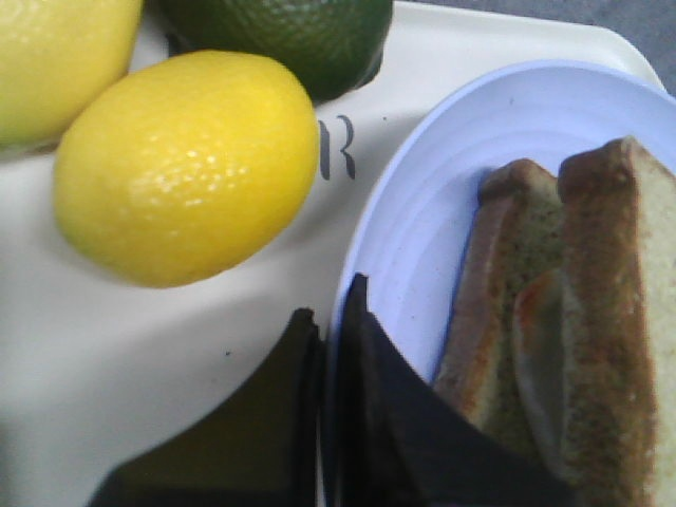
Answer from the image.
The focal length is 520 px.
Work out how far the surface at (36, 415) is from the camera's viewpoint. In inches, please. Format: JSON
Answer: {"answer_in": 5.2}
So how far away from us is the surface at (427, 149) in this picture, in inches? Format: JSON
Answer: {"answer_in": 6.7}
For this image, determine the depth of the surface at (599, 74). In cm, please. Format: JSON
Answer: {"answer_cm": 18.6}
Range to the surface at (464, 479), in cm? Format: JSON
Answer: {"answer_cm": 6.0}
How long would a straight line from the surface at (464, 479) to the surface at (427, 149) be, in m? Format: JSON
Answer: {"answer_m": 0.123}
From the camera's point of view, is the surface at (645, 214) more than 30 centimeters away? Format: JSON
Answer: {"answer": false}
